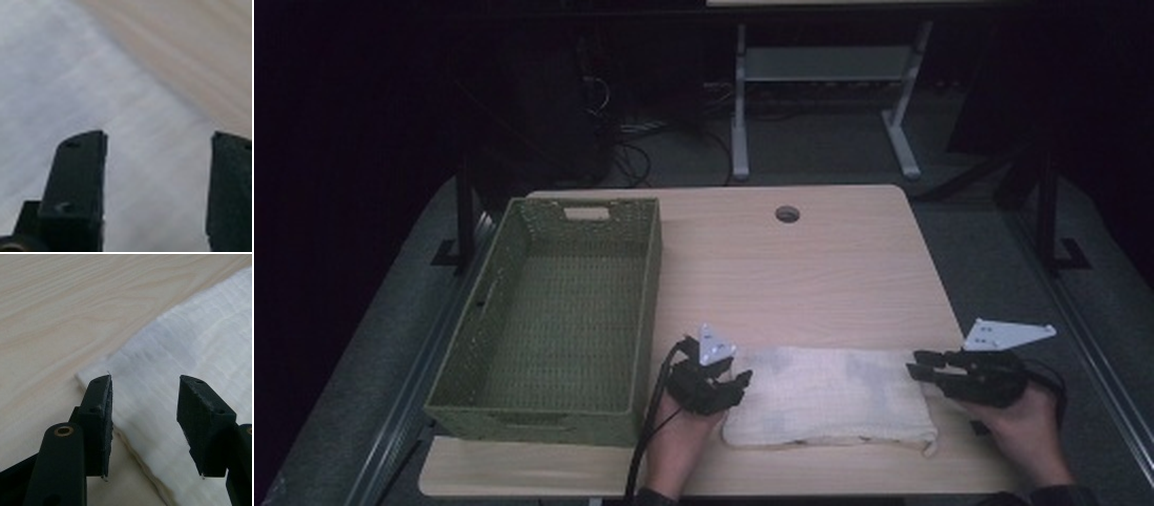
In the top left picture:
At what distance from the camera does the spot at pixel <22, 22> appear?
194 millimeters
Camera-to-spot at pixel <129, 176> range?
156 millimeters
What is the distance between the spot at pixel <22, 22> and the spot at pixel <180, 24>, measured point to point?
61 millimeters
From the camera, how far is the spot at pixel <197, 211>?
149 millimeters
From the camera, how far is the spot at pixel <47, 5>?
199 millimeters
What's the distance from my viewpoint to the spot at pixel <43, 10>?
198 millimeters
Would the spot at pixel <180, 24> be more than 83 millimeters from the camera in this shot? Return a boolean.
true
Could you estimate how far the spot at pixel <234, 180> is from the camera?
85 millimeters
